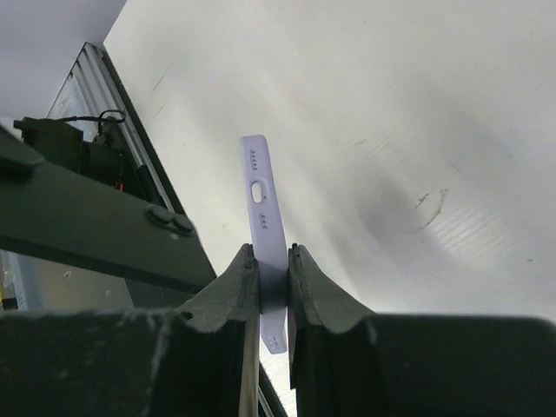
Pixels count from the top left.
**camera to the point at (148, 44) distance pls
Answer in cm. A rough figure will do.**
approximately 53 cm

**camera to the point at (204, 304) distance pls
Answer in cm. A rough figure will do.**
approximately 8 cm

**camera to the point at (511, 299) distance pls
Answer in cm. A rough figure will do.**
approximately 24 cm

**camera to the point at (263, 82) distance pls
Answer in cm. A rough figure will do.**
approximately 39 cm

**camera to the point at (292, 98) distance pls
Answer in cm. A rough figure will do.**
approximately 37 cm

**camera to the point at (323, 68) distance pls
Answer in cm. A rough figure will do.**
approximately 35 cm

